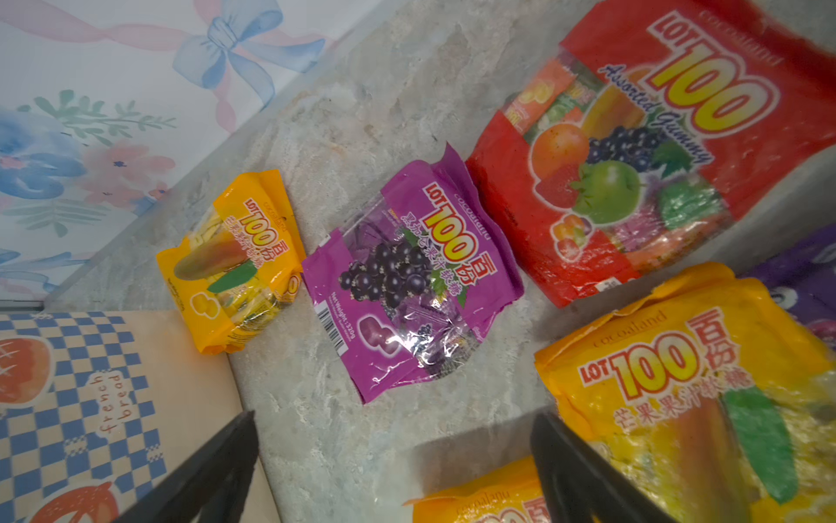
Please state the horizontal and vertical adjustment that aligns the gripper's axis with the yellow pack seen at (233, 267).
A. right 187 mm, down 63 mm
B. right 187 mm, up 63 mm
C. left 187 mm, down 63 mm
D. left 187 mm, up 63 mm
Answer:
C
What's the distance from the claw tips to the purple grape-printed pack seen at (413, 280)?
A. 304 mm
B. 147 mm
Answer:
B
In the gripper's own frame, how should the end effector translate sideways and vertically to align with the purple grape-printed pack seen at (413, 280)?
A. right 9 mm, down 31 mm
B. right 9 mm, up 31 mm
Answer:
A
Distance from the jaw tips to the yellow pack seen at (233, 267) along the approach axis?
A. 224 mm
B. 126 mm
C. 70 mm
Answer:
A
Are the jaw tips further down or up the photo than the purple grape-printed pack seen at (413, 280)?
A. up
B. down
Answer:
B
